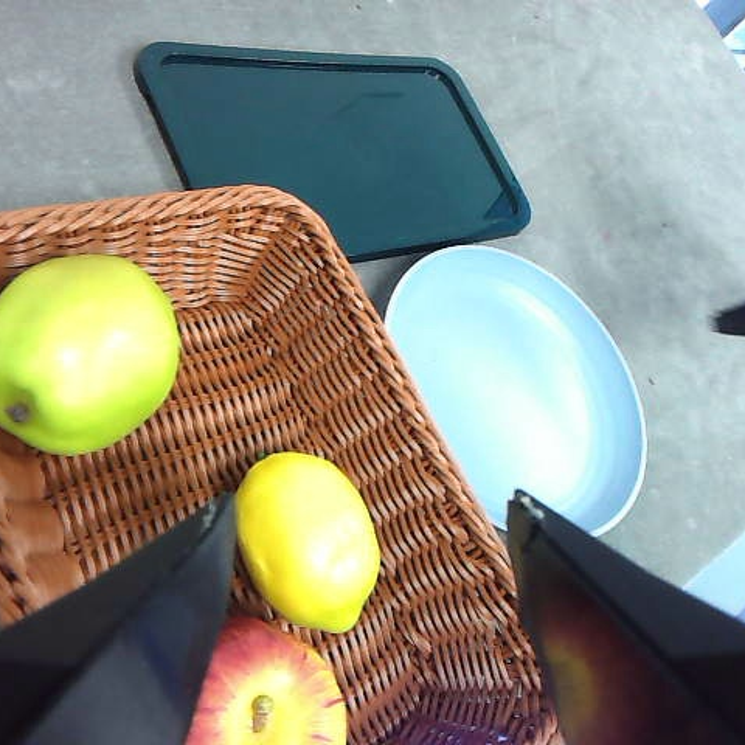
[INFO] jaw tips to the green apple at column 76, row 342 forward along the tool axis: 13 centimeters.
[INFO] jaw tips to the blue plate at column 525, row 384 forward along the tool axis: 33 centimeters.
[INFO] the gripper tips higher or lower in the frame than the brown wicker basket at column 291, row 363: Lower.
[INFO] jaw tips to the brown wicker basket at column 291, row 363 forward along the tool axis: 24 centimeters.
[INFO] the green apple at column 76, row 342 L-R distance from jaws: 11 centimeters to the left.
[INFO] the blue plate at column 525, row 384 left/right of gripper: Right.
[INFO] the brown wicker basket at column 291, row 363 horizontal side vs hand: Left.
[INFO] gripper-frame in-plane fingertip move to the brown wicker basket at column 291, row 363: 4 centimeters to the left, 5 centimeters down.
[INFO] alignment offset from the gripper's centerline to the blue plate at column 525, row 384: 10 centimeters to the right, 10 centimeters down.
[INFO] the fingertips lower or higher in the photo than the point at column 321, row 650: Higher.
